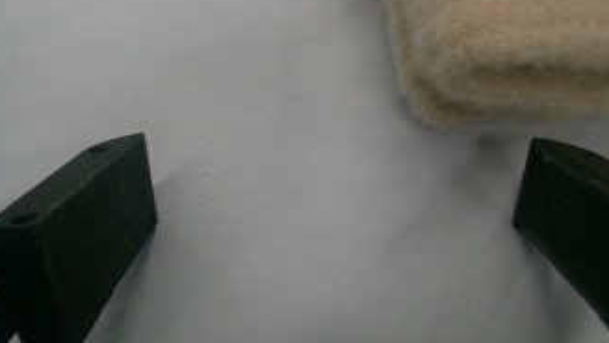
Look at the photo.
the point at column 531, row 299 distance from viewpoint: 0.093m
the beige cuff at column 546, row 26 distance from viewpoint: 0.074m
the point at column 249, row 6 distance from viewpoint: 0.129m
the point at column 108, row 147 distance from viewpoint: 0.083m
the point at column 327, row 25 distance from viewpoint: 0.126m
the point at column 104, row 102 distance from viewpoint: 0.114m
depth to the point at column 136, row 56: 0.120m
